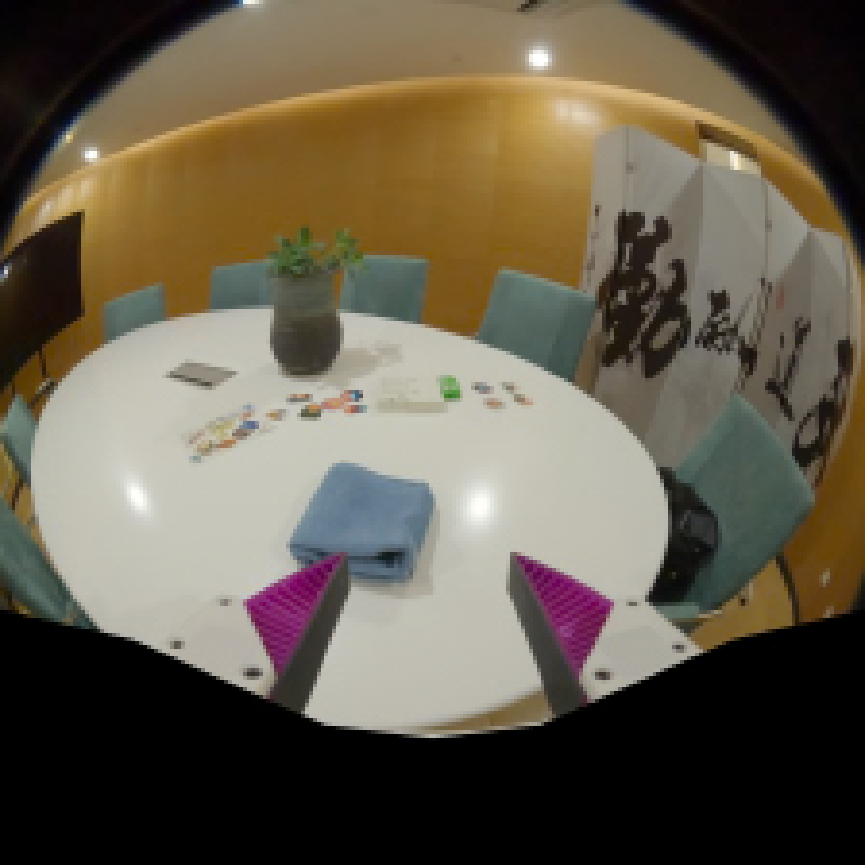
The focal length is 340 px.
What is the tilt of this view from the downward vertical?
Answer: 55 degrees
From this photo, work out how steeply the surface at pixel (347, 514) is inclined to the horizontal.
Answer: 29 degrees
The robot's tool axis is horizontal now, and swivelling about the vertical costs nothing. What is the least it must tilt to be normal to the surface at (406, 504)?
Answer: 77 degrees
